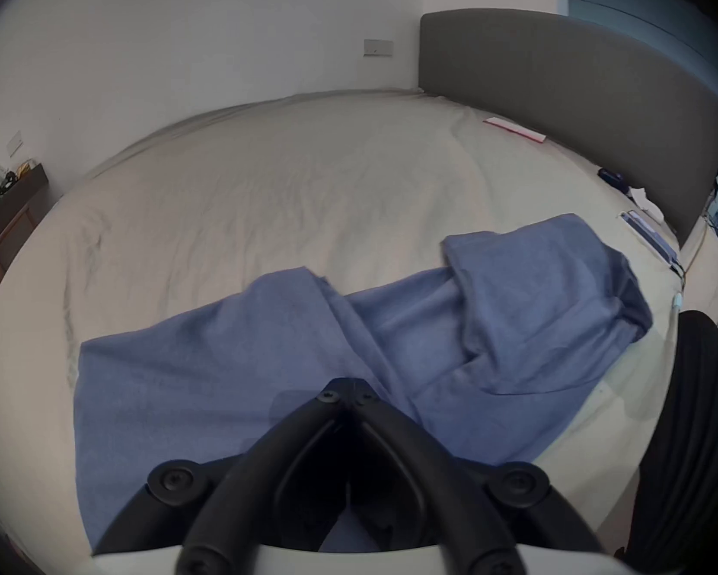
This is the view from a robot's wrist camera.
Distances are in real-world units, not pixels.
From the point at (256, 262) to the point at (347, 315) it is 0.103 m.
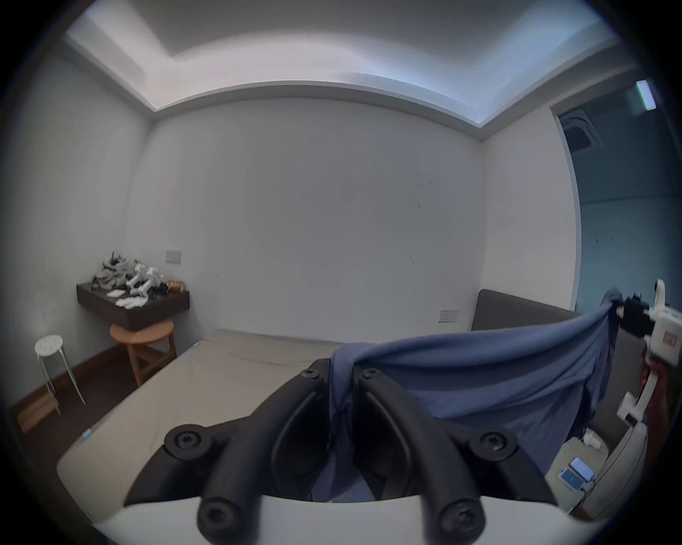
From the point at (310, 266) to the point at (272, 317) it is 0.447 m.
